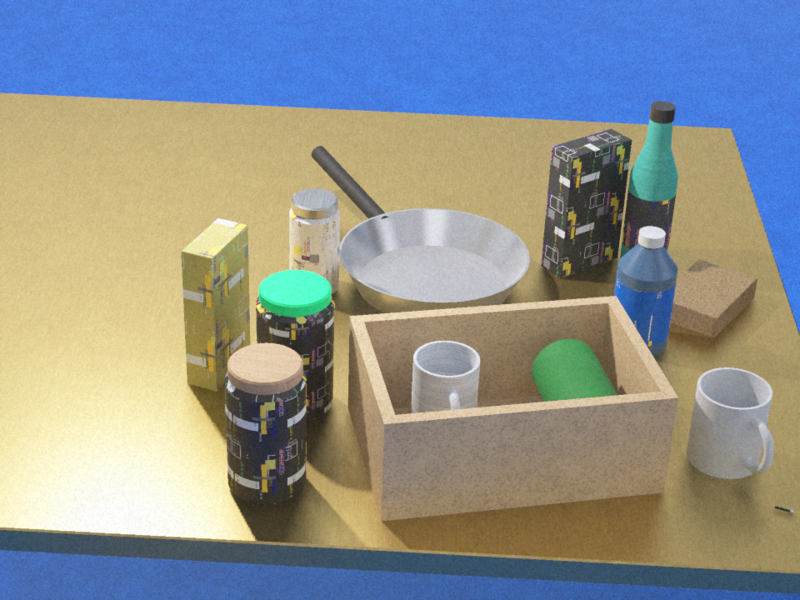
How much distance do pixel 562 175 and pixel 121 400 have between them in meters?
0.61

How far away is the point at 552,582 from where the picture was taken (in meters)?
2.42

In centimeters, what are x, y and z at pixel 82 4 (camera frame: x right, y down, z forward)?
(-93.3, -86.7, 451.9)

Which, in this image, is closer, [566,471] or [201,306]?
[566,471]

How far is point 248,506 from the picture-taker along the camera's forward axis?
1.56 m

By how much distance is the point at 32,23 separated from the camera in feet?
14.36

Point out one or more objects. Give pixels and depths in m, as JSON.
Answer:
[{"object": "jar", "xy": [301, 328], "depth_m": 1.620}, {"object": "bottle", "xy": [652, 180], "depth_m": 1.908}]

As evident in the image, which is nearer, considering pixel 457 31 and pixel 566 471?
pixel 566 471

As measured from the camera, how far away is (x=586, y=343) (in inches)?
65.61

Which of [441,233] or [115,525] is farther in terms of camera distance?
[441,233]

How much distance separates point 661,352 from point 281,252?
514mm

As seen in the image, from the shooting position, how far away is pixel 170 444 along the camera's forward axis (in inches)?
64.84

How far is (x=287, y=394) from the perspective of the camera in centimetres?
150.1

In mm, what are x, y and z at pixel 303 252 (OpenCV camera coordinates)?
(-117, -57, 1875)

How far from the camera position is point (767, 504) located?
1592 mm

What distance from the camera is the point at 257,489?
1548 millimetres

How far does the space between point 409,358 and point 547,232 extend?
0.37 meters

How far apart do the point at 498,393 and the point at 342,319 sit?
246mm
